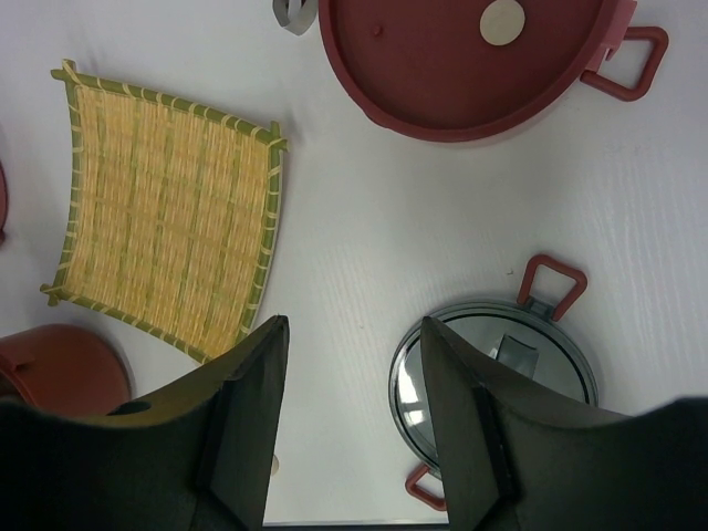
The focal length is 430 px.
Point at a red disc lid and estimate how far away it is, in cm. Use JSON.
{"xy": [414, 61], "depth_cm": 22.7}
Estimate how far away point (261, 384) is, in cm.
11.0
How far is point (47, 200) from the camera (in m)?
0.421
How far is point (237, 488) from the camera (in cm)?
8.9
